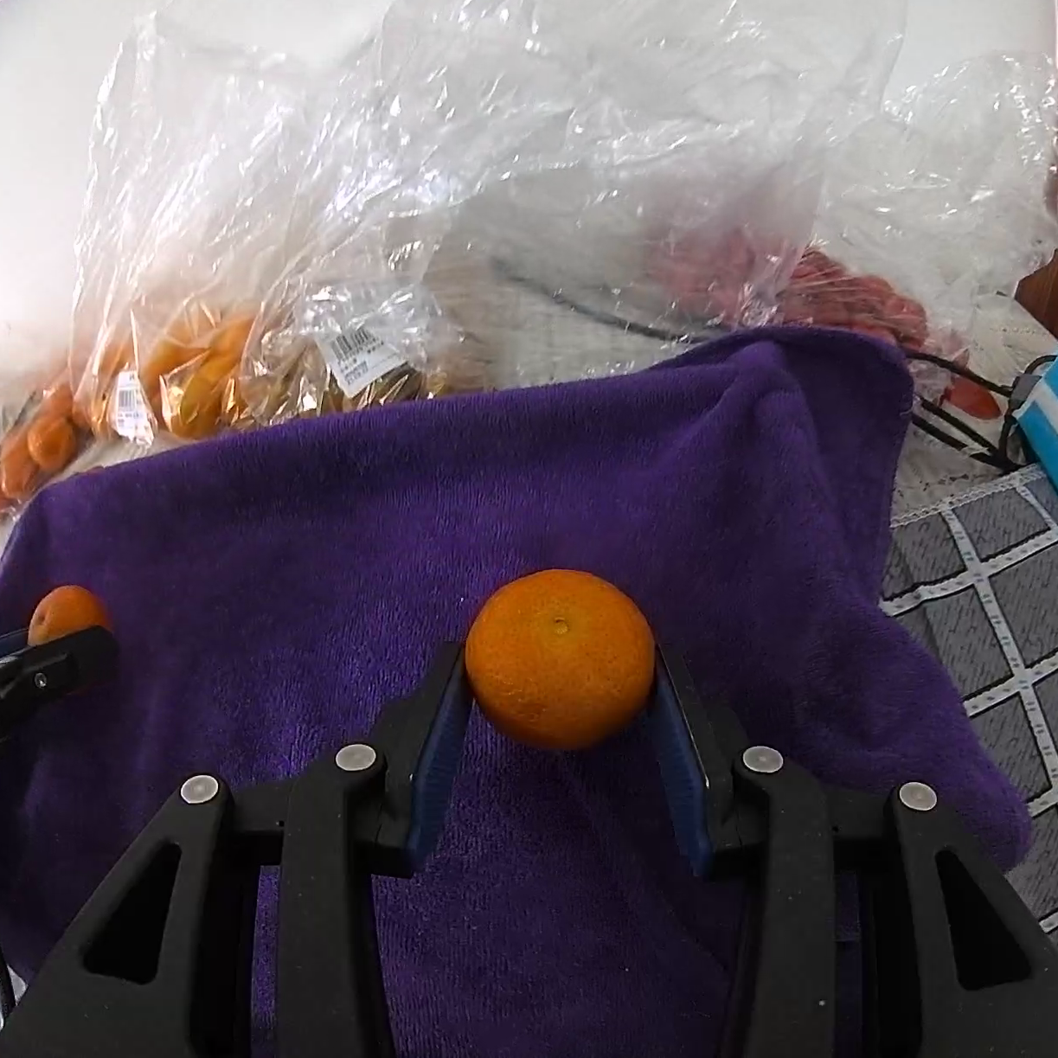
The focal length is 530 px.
**Question:** Depth estimate for the oval orange fruit at (561, 650), please. Roughly is fine. Reply in plain English.
**Answer:** It's 10 centimeters away.

**Question:** What width must the gripper clear to close on the oval orange fruit at (561, 650)? Roughly is fine. Reply in plain English.
**Answer:** Around 4 centimeters, I'd say.

